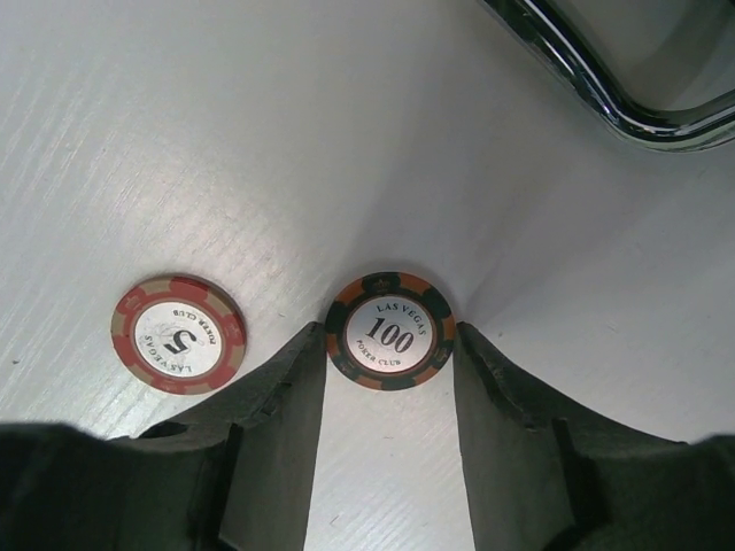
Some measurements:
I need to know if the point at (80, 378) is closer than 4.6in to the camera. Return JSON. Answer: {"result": false}
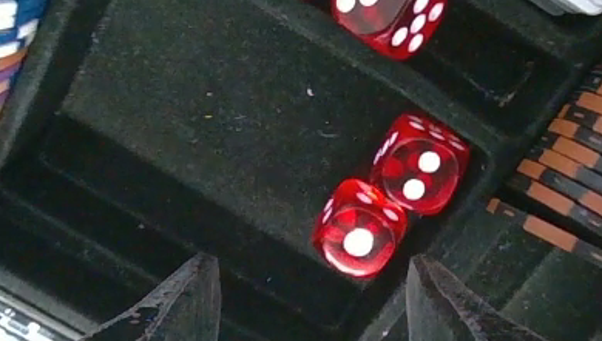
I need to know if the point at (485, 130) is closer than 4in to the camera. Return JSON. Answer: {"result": false}
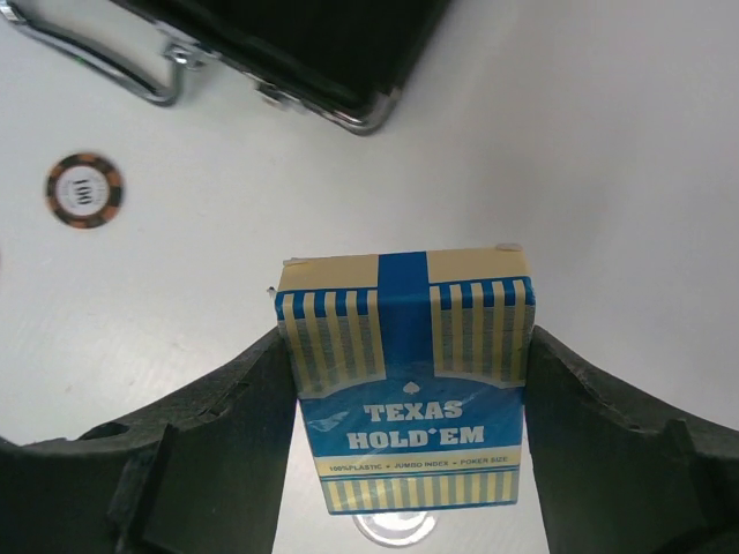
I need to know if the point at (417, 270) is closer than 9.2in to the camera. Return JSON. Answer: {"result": true}
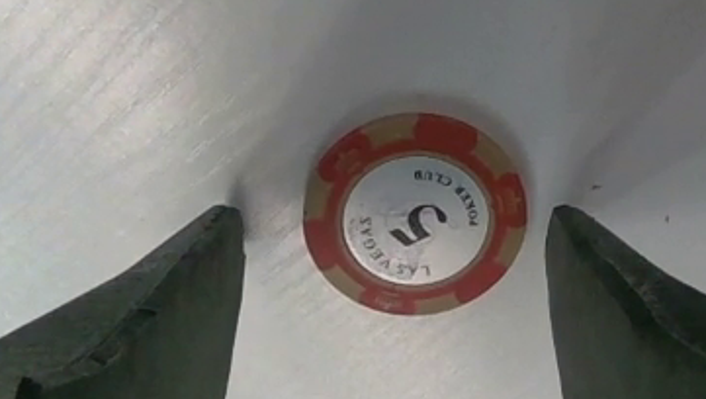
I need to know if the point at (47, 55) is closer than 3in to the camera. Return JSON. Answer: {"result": false}
